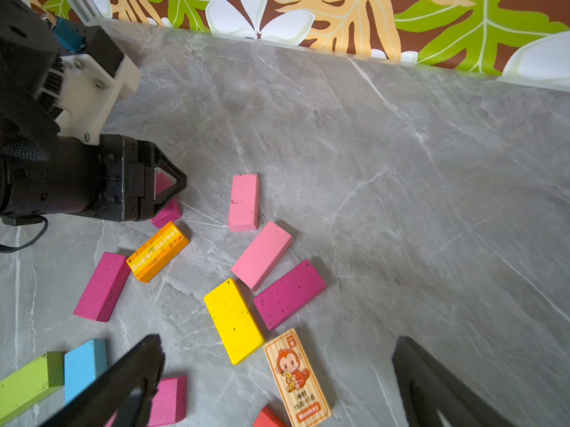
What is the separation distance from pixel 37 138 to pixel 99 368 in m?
0.186

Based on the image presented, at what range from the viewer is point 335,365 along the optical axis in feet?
0.638

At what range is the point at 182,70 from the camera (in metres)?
0.408

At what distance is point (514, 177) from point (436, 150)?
7.6 centimetres

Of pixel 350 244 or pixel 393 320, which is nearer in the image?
pixel 393 320

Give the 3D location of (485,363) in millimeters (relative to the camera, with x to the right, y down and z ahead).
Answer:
(152, 107, 187)

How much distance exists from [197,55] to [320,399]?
19.49 inches

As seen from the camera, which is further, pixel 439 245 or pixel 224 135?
pixel 224 135

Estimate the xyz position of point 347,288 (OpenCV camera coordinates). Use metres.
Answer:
(0.057, 0.064, 0.220)

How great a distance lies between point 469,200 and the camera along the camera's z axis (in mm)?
247

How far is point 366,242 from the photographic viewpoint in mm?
238

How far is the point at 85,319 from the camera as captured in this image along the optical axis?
0.778 feet

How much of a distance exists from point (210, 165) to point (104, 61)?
13.8 cm

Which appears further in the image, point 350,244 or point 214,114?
point 214,114

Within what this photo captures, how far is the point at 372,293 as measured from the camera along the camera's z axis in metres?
0.216

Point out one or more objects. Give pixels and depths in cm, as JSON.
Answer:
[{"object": "orange block", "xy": [157, 252], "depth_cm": 24.3}]

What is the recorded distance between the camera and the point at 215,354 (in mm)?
208

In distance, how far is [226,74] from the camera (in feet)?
1.271
